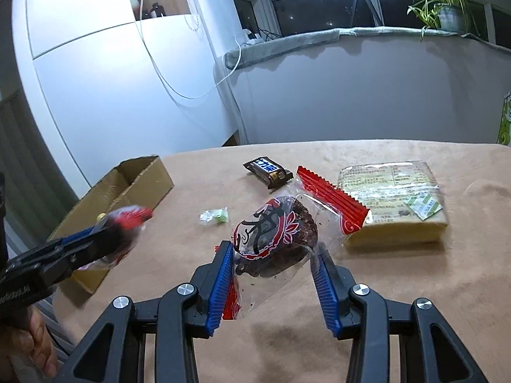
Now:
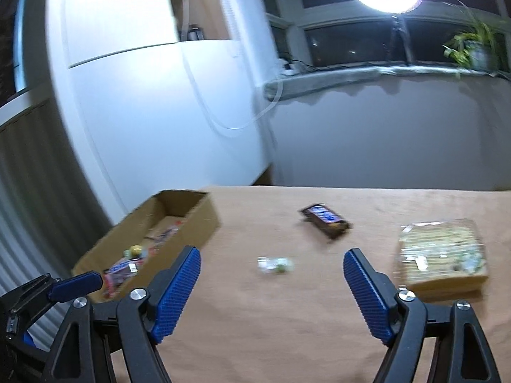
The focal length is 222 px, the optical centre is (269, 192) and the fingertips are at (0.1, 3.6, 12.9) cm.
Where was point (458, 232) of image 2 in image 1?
[406, 174]
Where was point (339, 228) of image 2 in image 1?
[279, 177]
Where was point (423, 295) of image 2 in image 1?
[365, 244]
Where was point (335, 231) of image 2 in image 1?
[276, 181]
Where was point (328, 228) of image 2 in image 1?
[268, 178]
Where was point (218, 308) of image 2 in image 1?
[159, 262]
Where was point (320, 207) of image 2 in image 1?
[263, 159]
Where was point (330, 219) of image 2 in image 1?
[271, 169]
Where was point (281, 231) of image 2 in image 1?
[224, 186]
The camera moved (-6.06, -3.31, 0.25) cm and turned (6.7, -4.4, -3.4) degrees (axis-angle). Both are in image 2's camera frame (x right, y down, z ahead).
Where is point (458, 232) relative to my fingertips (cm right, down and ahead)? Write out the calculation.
Match in image 1: (406, 174)
Lens distortion: too large to triangulate
Estimated depth ≈ 18.8 cm
Right of the camera ≈ 22.3 cm
Down from the camera ≈ 4.7 cm
From the fingertips = (right, down, depth) - fingertips = (22.3, 4.7, 18.8) - (0.1, 3.6, 12.9) = (22.2, 1.1, 5.9) cm
Between the fingers? no
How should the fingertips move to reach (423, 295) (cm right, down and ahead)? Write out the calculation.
Match in image 1: (365, 244)
Lens distortion: too large to triangulate
Estimated depth ≈ 16.9 cm
Right of the camera ≈ 15.8 cm
Down from the camera ≈ 10.6 cm
From the fingertips = (right, down, depth) - fingertips = (15.8, 10.6, 16.9) - (0.1, 3.6, 12.9) = (15.7, 7.0, 4.0) cm
Between the fingers? no
